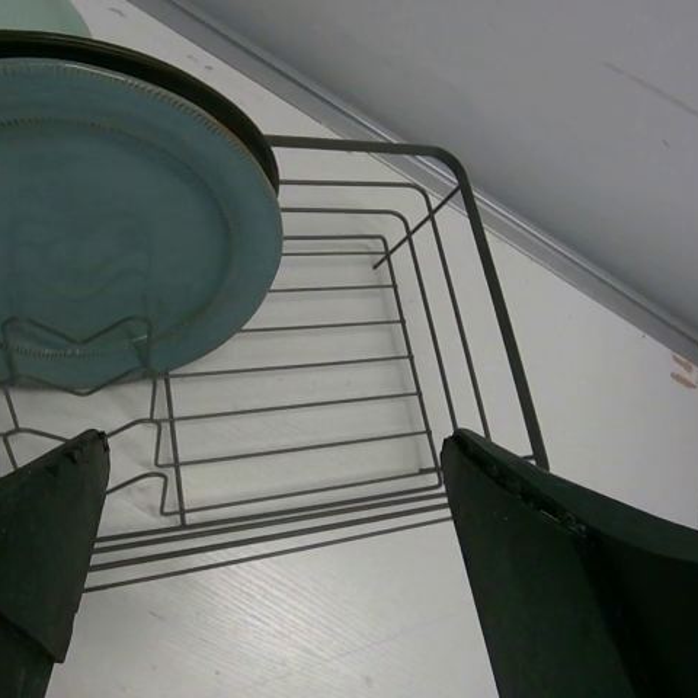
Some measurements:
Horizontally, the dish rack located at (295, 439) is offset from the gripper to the right.
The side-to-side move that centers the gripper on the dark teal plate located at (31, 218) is twelve centimetres left.
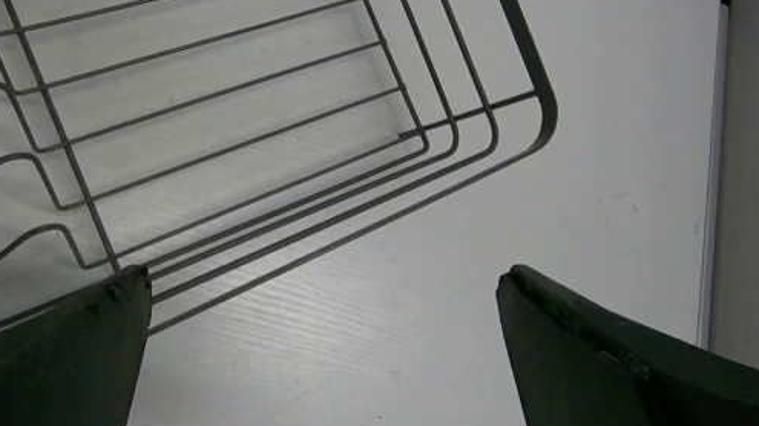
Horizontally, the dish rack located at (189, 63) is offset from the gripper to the left.
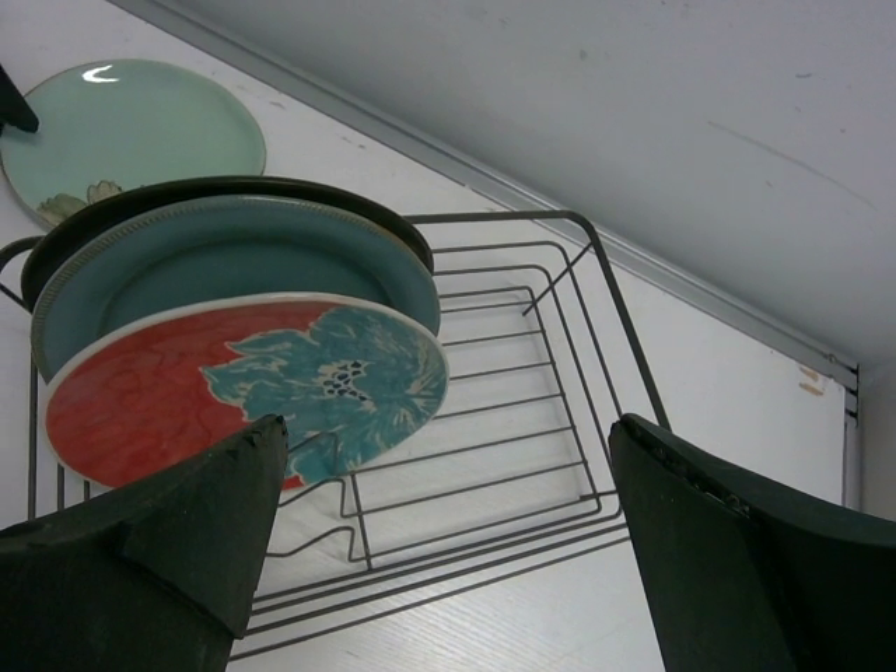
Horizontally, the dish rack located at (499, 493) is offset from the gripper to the right.
